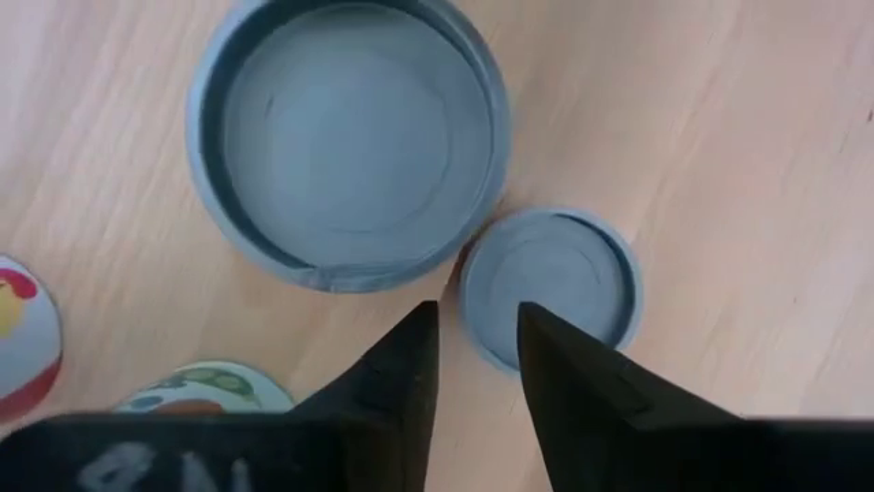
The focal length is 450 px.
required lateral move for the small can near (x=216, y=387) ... left
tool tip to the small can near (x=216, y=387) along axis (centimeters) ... 1.5
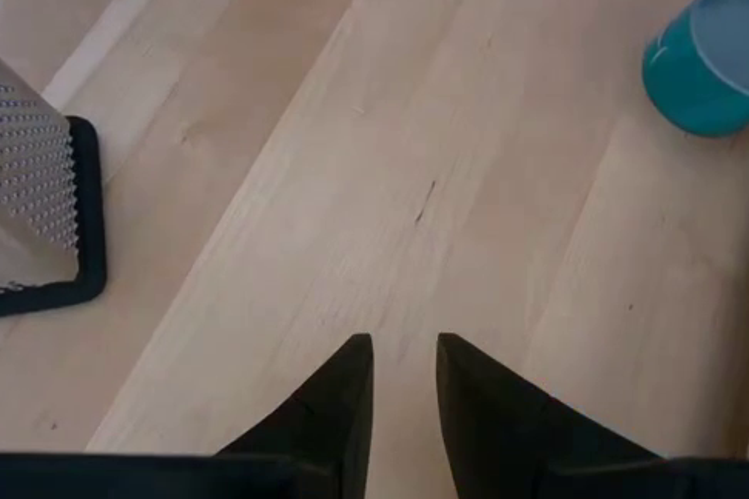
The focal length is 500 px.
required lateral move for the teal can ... right
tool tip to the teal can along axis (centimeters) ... 14.3
